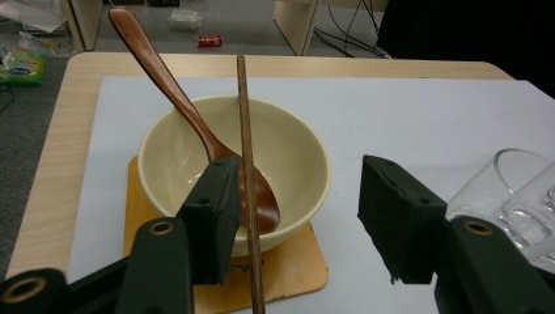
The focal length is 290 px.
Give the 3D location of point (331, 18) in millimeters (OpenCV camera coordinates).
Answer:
(455, -1145, 2332)

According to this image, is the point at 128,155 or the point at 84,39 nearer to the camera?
the point at 128,155

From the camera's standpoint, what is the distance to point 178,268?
5.4 cm

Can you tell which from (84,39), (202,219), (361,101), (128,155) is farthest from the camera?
(84,39)

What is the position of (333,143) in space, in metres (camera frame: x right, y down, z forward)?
(0.062, -0.016, 0.313)

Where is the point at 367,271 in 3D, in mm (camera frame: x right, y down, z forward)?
(70, 89, 220)

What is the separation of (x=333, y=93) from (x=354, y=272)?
237 millimetres

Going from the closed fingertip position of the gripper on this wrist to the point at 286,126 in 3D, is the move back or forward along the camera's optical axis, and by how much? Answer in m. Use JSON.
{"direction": "forward", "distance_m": 0.111}

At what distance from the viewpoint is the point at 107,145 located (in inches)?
9.91

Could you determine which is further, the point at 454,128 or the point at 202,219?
the point at 454,128

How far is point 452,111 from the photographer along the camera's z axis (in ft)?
1.338

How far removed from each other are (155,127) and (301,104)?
7.99 inches

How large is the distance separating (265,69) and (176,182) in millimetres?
272

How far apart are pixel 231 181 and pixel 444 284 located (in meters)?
0.063

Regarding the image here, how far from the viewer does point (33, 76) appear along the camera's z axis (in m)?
1.184

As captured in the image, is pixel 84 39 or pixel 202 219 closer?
pixel 202 219

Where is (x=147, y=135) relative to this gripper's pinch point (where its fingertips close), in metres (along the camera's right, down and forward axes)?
(-0.091, -0.021, 0.065)

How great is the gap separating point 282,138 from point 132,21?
0.435 feet

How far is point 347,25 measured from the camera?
7.545ft

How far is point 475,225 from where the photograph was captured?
6.6cm

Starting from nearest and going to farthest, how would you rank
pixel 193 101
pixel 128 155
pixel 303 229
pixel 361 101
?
1. pixel 193 101
2. pixel 303 229
3. pixel 128 155
4. pixel 361 101

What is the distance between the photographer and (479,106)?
43.5 cm

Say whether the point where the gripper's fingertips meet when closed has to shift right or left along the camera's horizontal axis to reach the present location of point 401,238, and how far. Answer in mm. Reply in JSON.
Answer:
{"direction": "right", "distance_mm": 24}

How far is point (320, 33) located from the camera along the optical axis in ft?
6.976

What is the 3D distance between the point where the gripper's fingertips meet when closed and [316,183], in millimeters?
84

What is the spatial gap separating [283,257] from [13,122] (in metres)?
1.304

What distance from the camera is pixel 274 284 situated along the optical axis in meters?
0.196
